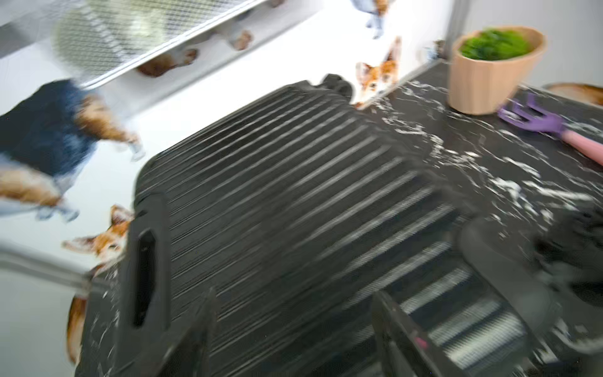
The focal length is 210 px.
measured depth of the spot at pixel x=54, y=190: 427 mm.
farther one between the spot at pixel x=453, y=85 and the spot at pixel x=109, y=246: The spot at pixel x=109, y=246.
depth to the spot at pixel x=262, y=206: 222 mm.
